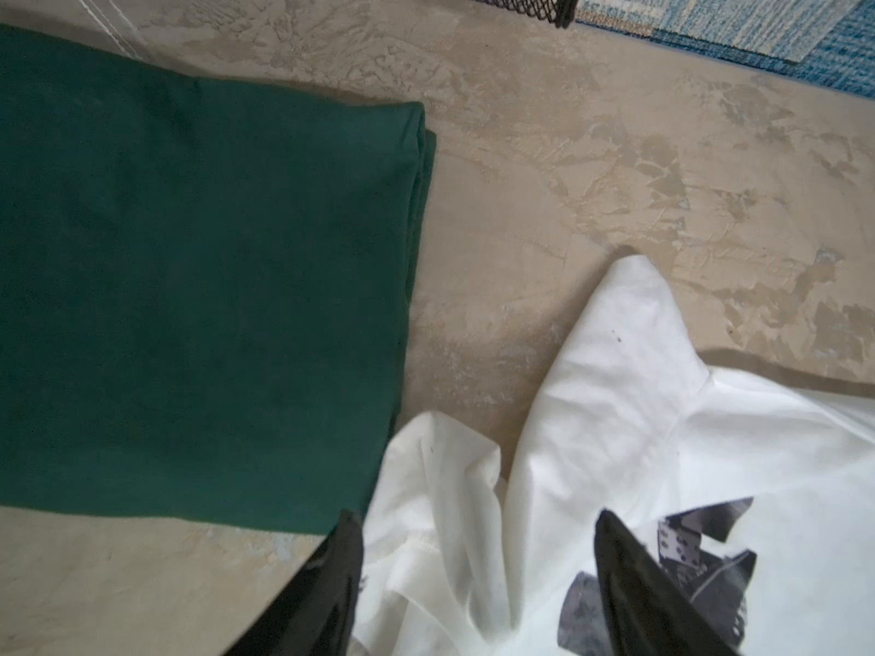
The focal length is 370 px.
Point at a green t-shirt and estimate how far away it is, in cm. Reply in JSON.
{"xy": [172, 285], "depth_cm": 18.9}
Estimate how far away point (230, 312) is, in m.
0.188
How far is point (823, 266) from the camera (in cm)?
26.6
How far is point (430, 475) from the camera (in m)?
0.165
